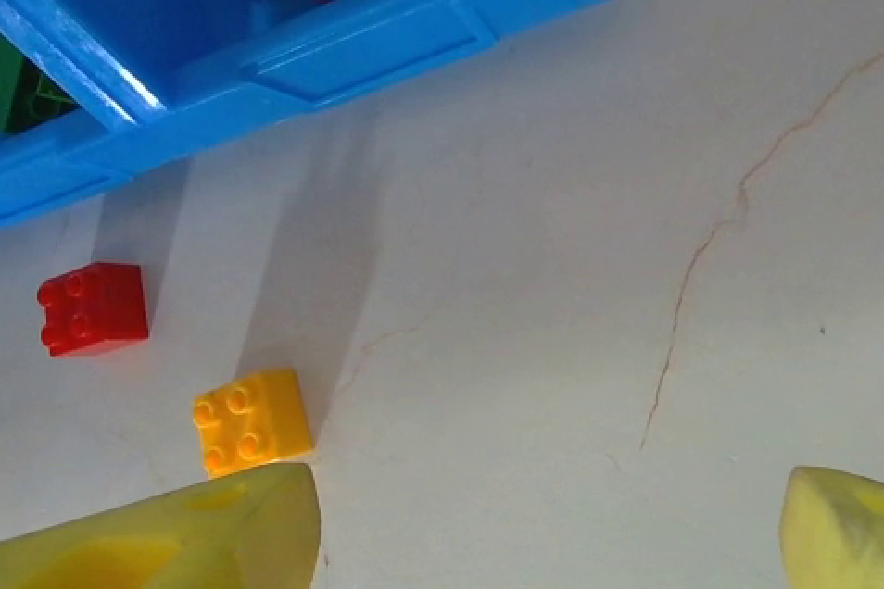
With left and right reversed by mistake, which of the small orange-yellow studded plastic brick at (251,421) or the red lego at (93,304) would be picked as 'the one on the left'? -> the small orange-yellow studded plastic brick
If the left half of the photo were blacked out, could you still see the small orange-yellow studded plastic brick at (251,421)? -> no
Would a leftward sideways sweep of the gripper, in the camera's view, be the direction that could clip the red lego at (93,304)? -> yes
